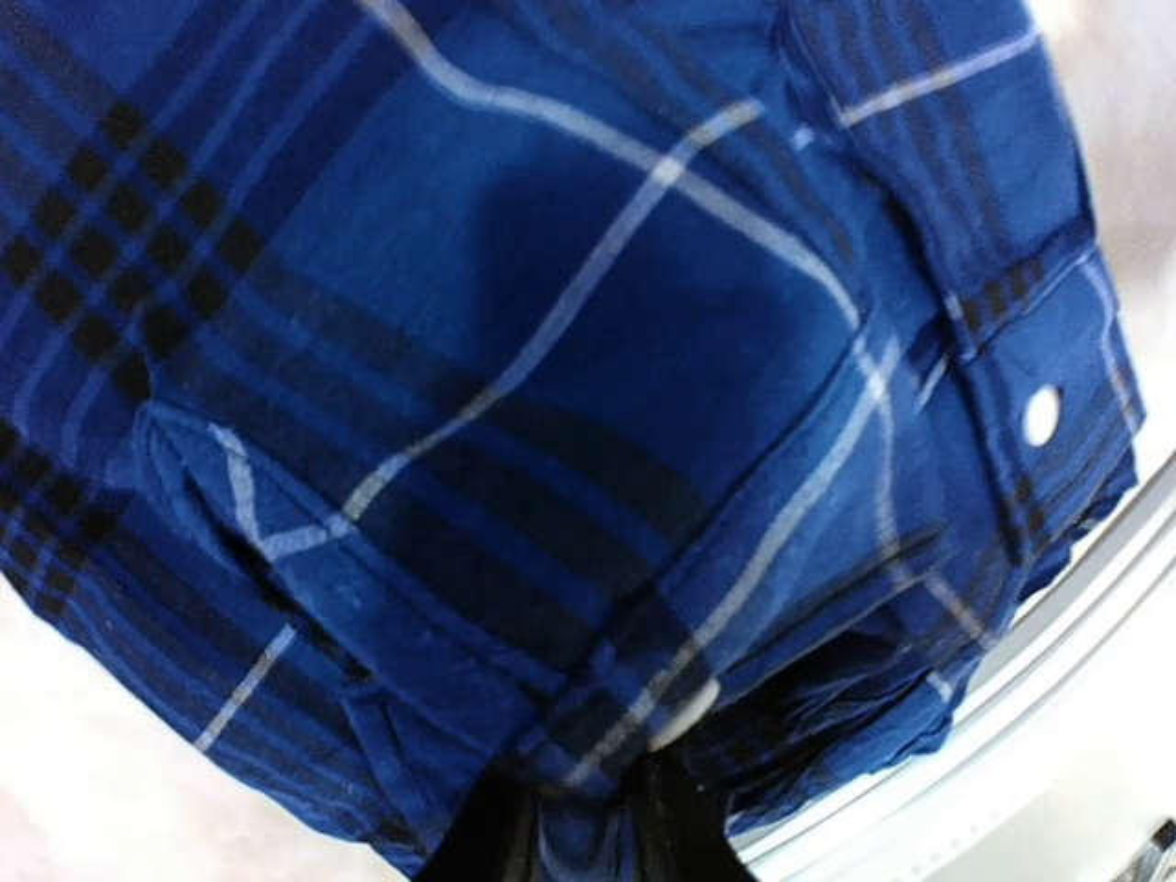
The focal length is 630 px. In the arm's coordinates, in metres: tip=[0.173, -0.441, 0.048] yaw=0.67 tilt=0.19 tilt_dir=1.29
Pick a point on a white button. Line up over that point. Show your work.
White button: pixel (1042, 412)
Going straight down, the gripper lands at: (554, 603)
Error right in the image ≈ 0.106 m
Error up in the image ≈ 0.048 m
Image right, in the arm's axes = (cos(yaw), sin(yaw)) = (cos(0.67), sin(0.67)) = (0.784, 0.621)
Image up, in the arm's axes = (-sin(yaw), cos(yaw)) = (-0.621, 0.784)
Move = error right * image right + error up * image up = 0.106 * (0.784, 0.621) + 0.048 * (-0.621, 0.784) = (0.053, 0.103) m
New position = tip + move = (0.173, -0.441) + (0.053, 0.103) = (0.226, -0.338) m
Length of the move = sqrt(0.053^2 + 0.103^2) = 0.116 m
Lined up to begin with (within 0.02 m)? 0.116 >= 0.02, so no
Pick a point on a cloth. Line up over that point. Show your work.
Cloth: pixel (500, 375)
Going straight down, the gripper lands at: (554, 603)
Error right in the image ≈ -0.010 m
Error up in the image ≈ 0.060 m
Image right, in the arm's axes = (cos(yaw), sin(yaw)) = (cos(0.67), sin(0.67)) = (0.784, 0.621)
Image up, in the arm's axes = (-sin(yaw), cos(yaw)) = (-0.621, 0.784)
Move = error right * image right + error up * image up = -0.010 * (0.784, 0.621) + 0.060 * (-0.621, 0.784) = (-0.045, 0.041) m
New position = tip + move = (0.173, -0.441) + (-0.045, 0.041) = (0.128, -0.400) m
Length of the move = sqrt((-0.045)^2 + 0.041^2) = 0.061 m
Lined up to begin with (within 0.02 m)? 0.061 >= 0.02, so no
